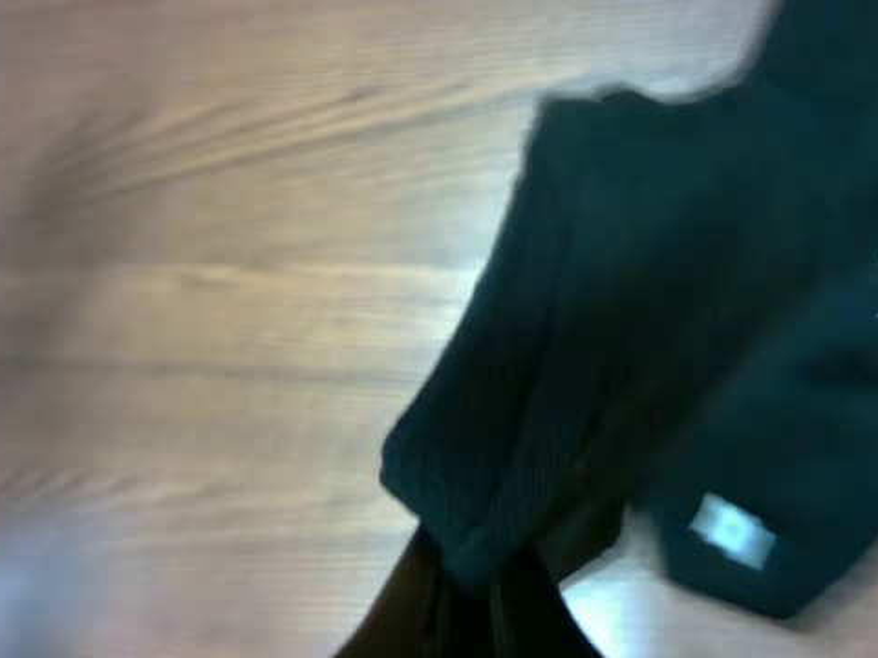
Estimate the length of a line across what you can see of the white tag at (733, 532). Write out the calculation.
True size ≈ 4.4 cm
Edges: (697, 513), (769, 552)
Size in the image = √((769 - 697)² + (552 - 513)²) = 82 px
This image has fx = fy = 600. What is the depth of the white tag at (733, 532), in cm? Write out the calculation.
Depth = focal length × true size / size in the image = 600 × 4.4 / 82 = 32.2 cm
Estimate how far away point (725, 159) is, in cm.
32.8
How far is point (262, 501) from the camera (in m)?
0.43
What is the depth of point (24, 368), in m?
0.48
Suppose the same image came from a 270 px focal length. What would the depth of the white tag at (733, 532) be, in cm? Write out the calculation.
Depth = focal length × true size / size in the image = 270 × 4.4 / 82 = 14.5 cm
